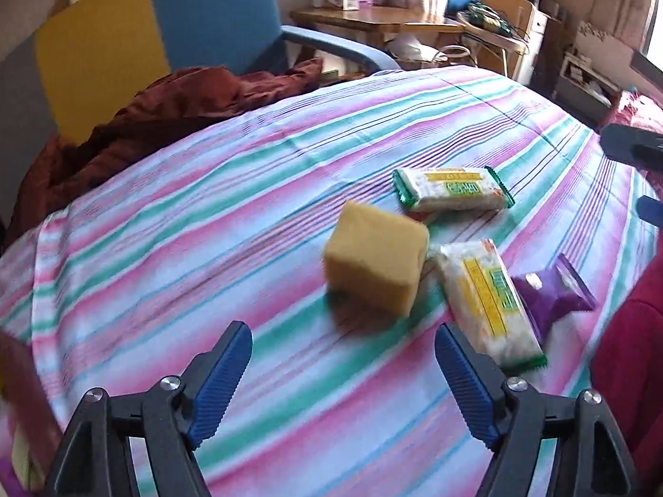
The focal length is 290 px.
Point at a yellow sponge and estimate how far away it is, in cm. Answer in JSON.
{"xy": [373, 254], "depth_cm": 17.8}
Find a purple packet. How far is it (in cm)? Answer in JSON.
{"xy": [552, 293], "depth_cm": 16.5}
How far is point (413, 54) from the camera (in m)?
0.865
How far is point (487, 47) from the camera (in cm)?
142.9
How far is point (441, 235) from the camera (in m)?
0.234
